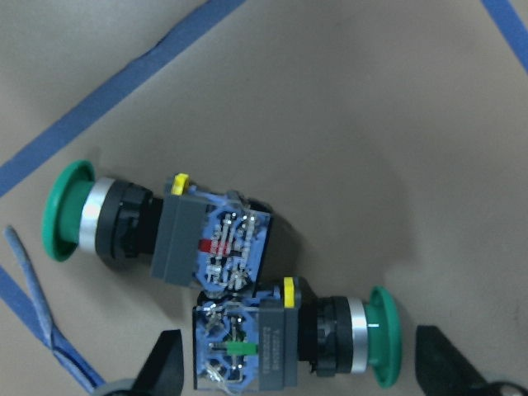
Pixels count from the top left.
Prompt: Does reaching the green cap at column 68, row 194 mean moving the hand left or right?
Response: For the green cap at column 68, row 194, it's left.

